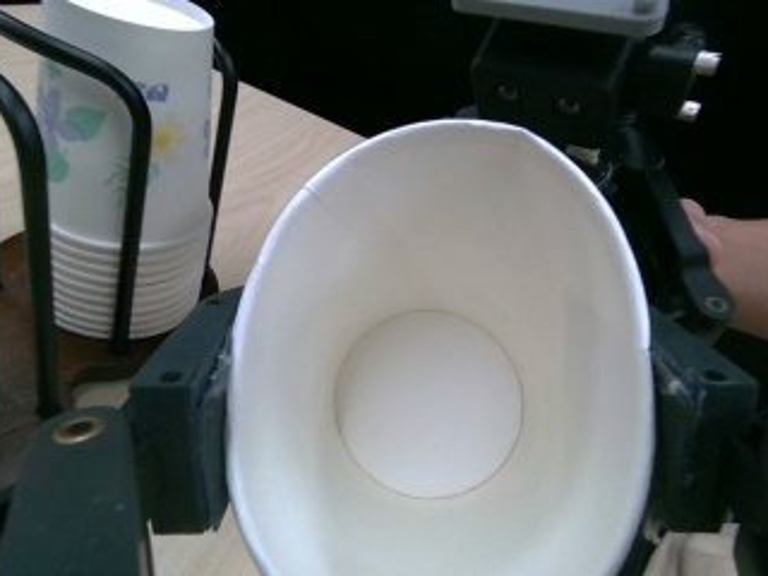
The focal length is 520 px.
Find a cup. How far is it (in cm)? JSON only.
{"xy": [435, 361], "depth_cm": 11.1}
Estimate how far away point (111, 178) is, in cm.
18.0
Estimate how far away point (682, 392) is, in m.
0.07
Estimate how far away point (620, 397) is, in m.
0.08
